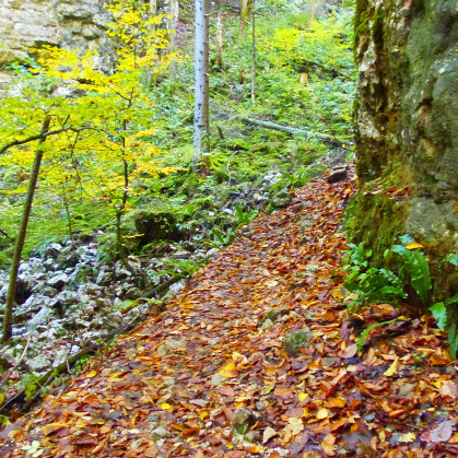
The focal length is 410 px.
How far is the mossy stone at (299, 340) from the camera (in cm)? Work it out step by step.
Edge pixels: (285, 351), (308, 329)
Physical span ≈ 28.3 cm
Span in the image = √((308 − 285)² + (351 − 329)²) = 32 px
Distance from the camera = focal length × physical span / span in the image = 410 × 28.3 / 32 = 362.6 cm
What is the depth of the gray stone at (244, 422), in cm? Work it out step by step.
Edge pixels: (251, 410), (233, 431)
Physical span ≈ 20.1 cm
Span in the image = √((251 − 233)² + (431 − 410)²) = 28 px
Distance from the camera = focal length × physical span / span in the image = 410 × 20.1 / 28 = 294.3 cm
